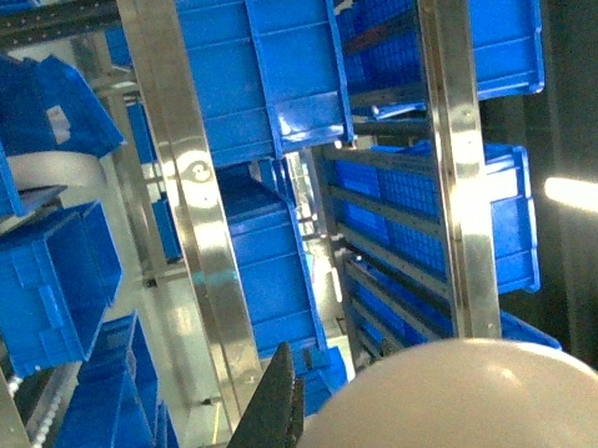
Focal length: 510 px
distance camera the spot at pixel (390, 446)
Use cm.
6.5
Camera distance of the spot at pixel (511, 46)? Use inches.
41.1
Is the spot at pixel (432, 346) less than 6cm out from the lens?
nope
